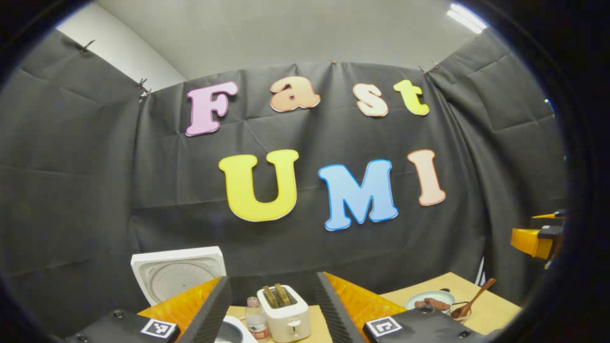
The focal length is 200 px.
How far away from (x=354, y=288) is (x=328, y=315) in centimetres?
2.8

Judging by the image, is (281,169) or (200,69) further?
(200,69)

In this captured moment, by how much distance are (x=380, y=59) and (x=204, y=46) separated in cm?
240.8

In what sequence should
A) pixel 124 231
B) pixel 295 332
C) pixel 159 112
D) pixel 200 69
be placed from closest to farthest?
pixel 295 332
pixel 124 231
pixel 159 112
pixel 200 69

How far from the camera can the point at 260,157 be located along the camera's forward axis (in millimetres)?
931

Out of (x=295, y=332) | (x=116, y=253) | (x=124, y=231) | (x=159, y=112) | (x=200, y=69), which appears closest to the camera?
(x=295, y=332)

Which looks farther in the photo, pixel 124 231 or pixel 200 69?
pixel 200 69

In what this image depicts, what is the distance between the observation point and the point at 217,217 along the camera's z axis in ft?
2.747

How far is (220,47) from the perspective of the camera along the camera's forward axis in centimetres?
193.1

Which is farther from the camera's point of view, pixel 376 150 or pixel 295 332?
pixel 376 150

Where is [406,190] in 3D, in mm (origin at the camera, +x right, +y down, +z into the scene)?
(533, 97, 937)

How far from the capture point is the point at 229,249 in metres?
0.809

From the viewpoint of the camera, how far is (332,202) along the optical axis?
898mm

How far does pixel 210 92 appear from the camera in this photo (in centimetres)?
100.2

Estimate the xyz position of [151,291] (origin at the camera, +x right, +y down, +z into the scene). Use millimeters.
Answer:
(-424, 389, 336)

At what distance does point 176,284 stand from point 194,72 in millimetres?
3022

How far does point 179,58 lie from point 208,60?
424 mm

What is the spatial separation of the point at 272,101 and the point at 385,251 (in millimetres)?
1056

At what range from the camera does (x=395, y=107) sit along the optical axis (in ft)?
3.416

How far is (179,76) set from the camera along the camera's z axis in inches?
84.91

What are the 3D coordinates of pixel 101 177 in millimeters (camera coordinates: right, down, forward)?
(-955, 1, 570)

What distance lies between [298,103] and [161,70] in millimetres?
2127

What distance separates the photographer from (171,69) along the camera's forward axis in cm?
192.8
